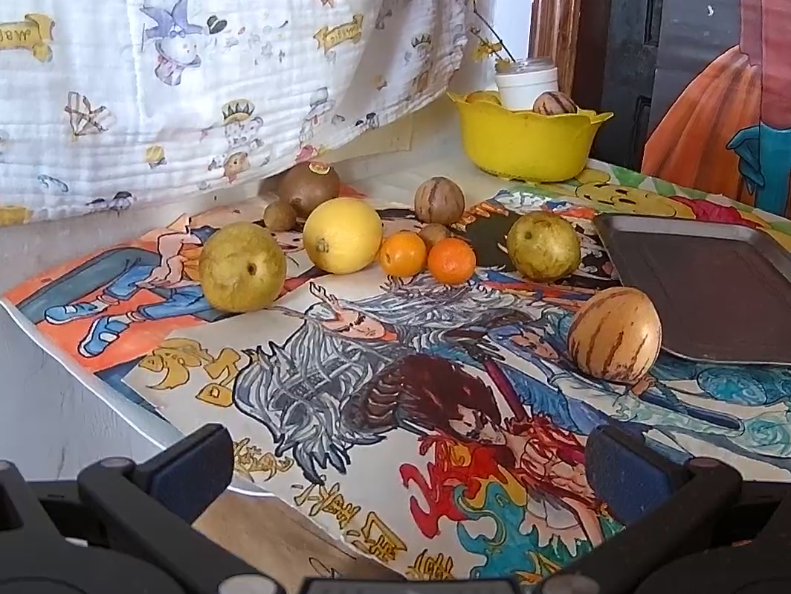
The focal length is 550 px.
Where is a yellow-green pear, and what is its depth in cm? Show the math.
Position in the image: (241, 267)
Opposite edges: (234, 223), (250, 311)
Size in pixels = sqrt((250 - 234)^2 + (311 - 223)^2) = 89 px
True size: about 5.2 cm
Distance from the camera = focal length * true size / size in pixels = 550 * 5.2 / 89 = 32.1 cm
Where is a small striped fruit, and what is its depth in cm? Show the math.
Position in the image: (438, 199)
Opposite edges: (413, 202), (465, 202)
Size in pixels = 465 - 413 = 52 px
True size: about 4.8 cm
Distance from the camera = focal length * true size / size in pixels = 550 * 4.8 / 52 = 50.8 cm
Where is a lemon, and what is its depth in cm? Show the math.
Position in the image: (343, 235)
Opposite edges: (302, 236), (383, 236)
Size in pixels = 383 - 302 = 81 px
True size: about 5.5 cm
Distance from the camera = focal length * true size / size in pixels = 550 * 5.5 / 81 = 37.3 cm
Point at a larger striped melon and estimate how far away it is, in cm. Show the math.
Position in the image: (613, 334)
Opposite edges: (605, 380), (626, 286)
Size in pixels = sqrt((626 - 605)^2 + (380 - 286)^2) = 96 px
True size: about 5.1 cm
Distance from the camera = focal length * true size / size in pixels = 550 * 5.1 / 96 = 29.2 cm
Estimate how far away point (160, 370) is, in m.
0.235
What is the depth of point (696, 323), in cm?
35.7
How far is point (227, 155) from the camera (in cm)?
40.9
